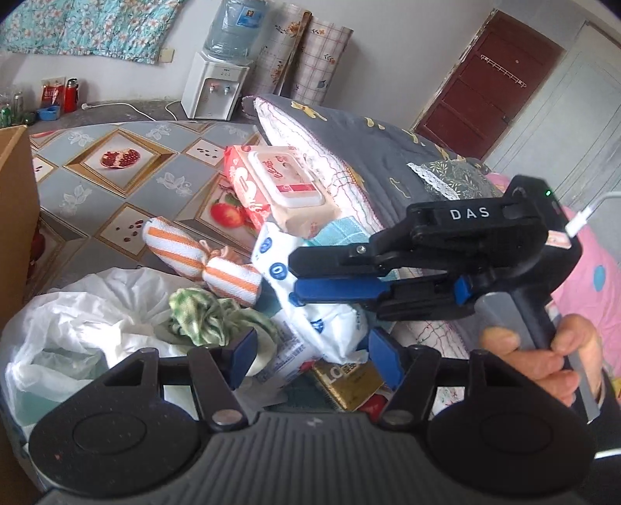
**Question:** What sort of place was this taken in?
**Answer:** A cluttered room in a home

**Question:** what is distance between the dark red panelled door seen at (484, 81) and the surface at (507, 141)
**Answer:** 612 mm

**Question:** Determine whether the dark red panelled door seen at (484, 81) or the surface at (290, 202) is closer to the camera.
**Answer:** The surface at (290, 202)

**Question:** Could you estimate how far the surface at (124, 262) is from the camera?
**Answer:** 255 mm

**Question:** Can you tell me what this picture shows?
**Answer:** An open black gripper faces a pile of household items, including wipes, rolled striped cloth and plastic bags, while a hand holds a second black gripper on the right in a room with a water dispenser and a red door.

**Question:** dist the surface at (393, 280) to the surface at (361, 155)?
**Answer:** 409 mm

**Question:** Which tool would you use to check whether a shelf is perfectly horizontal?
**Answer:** A spirit level

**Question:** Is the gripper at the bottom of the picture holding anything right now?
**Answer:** No, its jaws are open and don't appear to be gripping anything.

